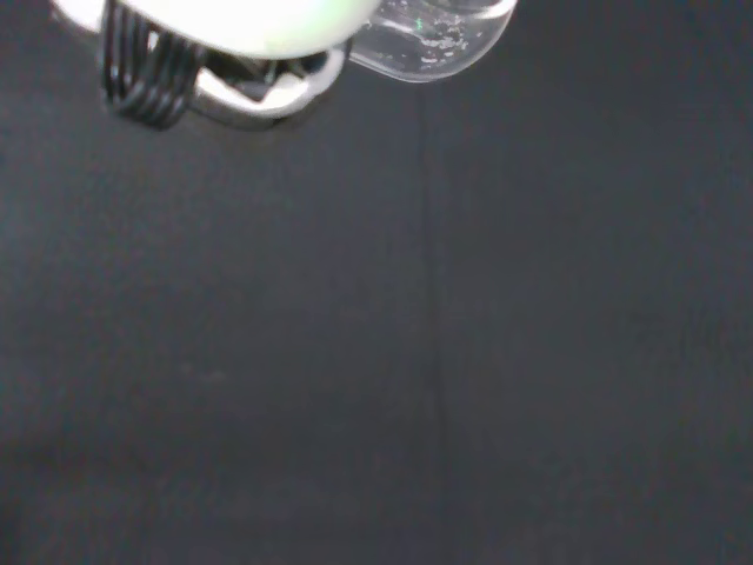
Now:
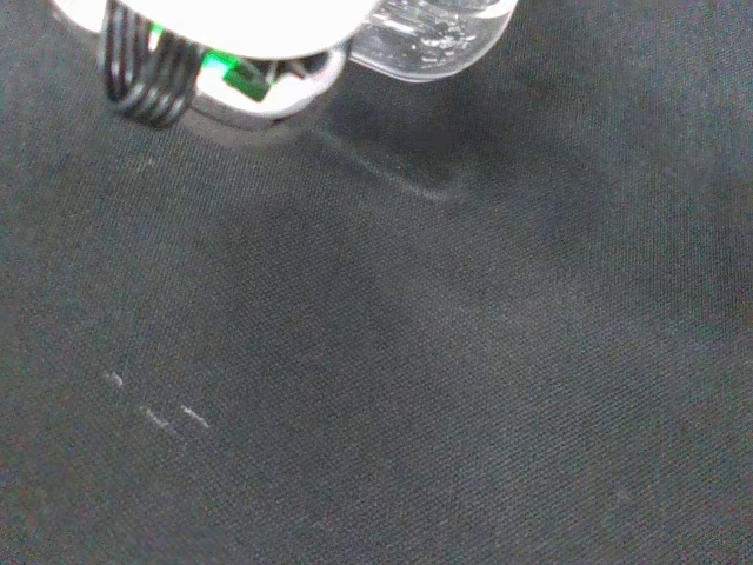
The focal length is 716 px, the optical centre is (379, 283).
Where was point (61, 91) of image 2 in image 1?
[146, 256]
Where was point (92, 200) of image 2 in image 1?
[168, 298]
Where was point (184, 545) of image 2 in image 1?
[227, 418]
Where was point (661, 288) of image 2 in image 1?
[410, 301]
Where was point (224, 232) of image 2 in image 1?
[223, 303]
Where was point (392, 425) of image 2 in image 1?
[302, 367]
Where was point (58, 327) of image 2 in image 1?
[164, 348]
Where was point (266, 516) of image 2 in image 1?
[257, 404]
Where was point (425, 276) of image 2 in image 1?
[309, 309]
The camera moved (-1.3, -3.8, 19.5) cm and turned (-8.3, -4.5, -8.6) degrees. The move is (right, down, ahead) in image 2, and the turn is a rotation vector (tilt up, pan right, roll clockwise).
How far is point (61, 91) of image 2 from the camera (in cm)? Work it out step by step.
Match in image 1: (146, 256)
Lens distortion: small
Corrected for the turn = (146, 256) rotated by (8.3, 4.5, 8.6) degrees = (217, 122)
Disparity in x = 217 - 61 = 156 px
Pixels from centre = 217 - 379 = -162 px
Depth = (focal length * move right - pixels from centre * move ahead) / disparity = (716 * (-1.3) - (-162) * 19.5) / 156 = (-930.8 - (-3159)) / 156 = 2228.2 / 156 = 14.3 cm
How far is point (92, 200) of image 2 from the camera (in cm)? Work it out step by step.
Match in image 1: (168, 298)
Lens distortion: small
Corrected for the turn = (168, 298) rotated by (8.3, 4.5, 8.6) degrees = (234, 167)
Disparity in x = 234 - 92 = 142 px
Pixels from centre = 234 - 379 = -145 px
Depth = (focal length * move right - pixels from centre * move ahead) / disparity = (716 * (-1.3) - (-145) * 19.5) / 142 = (-930.8 - (-2827.5)) / 142 = 1896.7 / 142 = 13.4 cm
